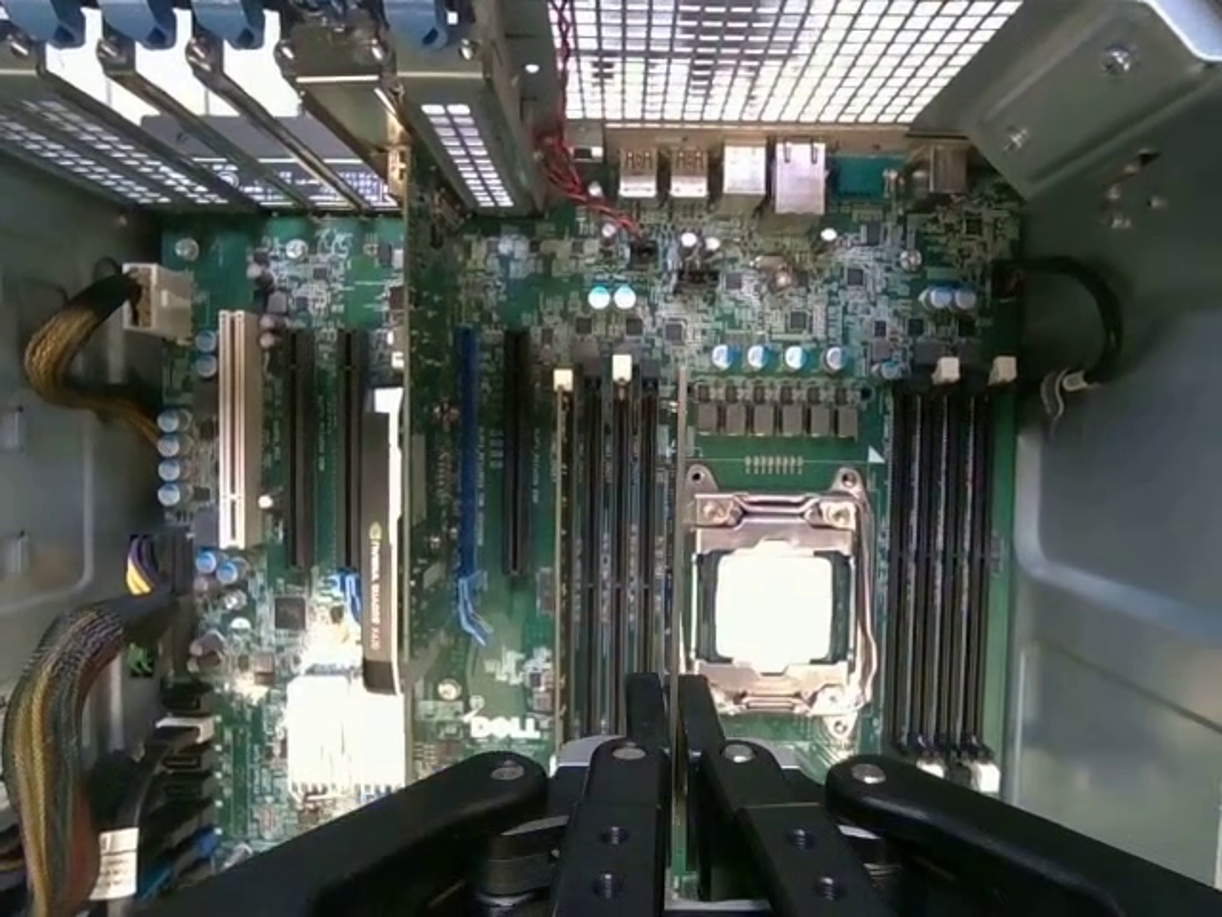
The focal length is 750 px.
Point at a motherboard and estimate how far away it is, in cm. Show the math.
Position in the image: (493, 467)
Endpoints: (189, 527), (1013, 442)
Apparent size = sqrt((1013 - 189)**2 + (527 - 442)**2) = 828 px
Physical size ~ 30.9 cm
Distance = focal length * physical size / apparent size = 750 * 30.9 / 828 = 28.0 cm
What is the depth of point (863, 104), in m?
0.224
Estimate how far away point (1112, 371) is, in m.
0.232
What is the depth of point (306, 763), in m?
0.282
